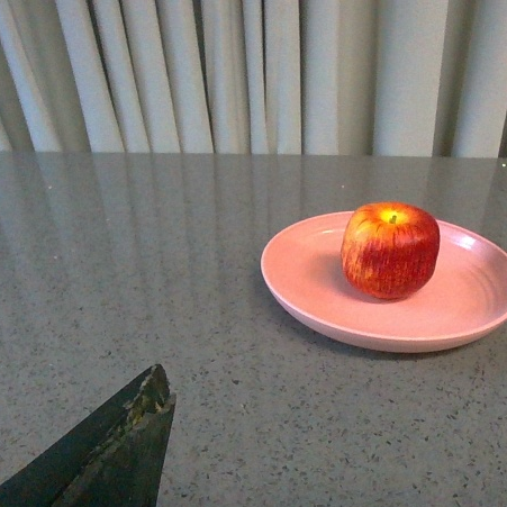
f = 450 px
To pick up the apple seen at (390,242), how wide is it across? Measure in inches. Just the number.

2.7

